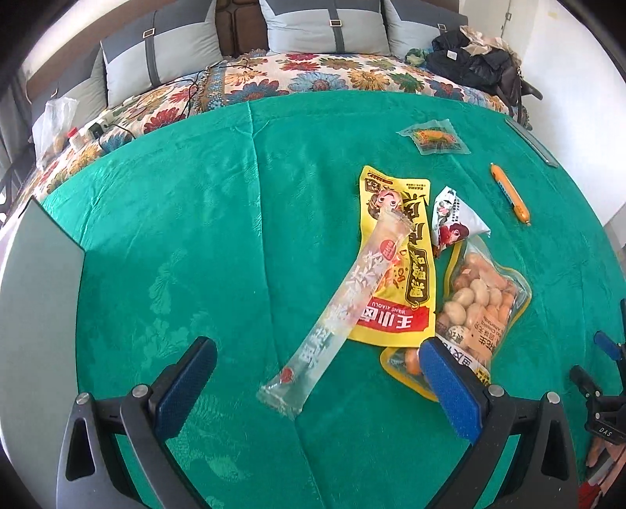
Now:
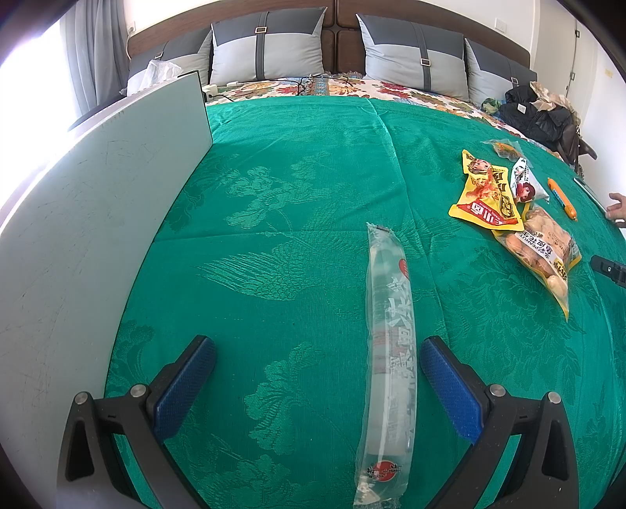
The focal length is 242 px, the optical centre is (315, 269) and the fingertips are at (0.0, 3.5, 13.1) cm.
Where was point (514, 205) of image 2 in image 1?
[432, 265]
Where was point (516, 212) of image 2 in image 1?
[433, 283]
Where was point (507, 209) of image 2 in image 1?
[419, 281]
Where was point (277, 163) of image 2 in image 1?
[136, 288]
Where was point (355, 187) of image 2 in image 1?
[210, 316]
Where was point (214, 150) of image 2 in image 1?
[87, 264]
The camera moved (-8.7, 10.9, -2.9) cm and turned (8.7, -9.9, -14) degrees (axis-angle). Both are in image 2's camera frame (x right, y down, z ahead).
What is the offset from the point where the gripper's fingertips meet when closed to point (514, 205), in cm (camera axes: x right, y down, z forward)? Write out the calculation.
In image 1: (432, 265)
Lens distortion: too large to triangulate
Depth ≈ 17.2 cm
Right of the camera ≈ 19.6 cm
Down from the camera ≈ -6.3 cm
From the fingertips = (right, down, depth) - fingertips = (19.6, -6.3, 17.2) - (0.0, 3.5, 13.1) = (19.6, -9.8, 4.1) cm
Between the fingers? no
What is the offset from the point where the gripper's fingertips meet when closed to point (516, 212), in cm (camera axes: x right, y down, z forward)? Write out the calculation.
In image 1: (433, 283)
Lens distortion: too large to triangulate
Depth ≈ 16.2 cm
Right of the camera ≈ 18.6 cm
Down from the camera ≈ -5.3 cm
From the fingertips = (right, down, depth) - fingertips = (18.6, -5.3, 16.2) - (0.0, 3.5, 13.1) = (18.6, -8.8, 3.1) cm
Between the fingers? no
